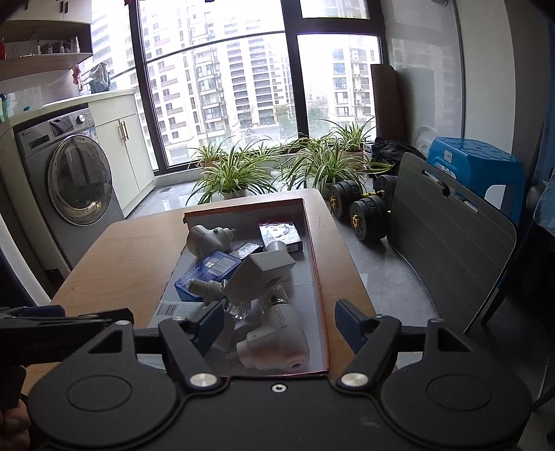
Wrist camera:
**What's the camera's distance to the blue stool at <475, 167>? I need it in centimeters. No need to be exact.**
Approx. 55 centimeters.

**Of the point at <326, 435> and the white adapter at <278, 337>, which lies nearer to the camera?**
The point at <326, 435>.

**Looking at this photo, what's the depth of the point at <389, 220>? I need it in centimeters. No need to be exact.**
Approx. 102 centimeters.

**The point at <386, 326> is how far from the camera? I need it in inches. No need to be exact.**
Approx. 3 inches.

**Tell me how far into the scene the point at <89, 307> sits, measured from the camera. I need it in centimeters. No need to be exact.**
Approx. 36 centimeters.

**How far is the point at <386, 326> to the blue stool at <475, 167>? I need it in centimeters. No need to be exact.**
Approx. 73 centimeters.

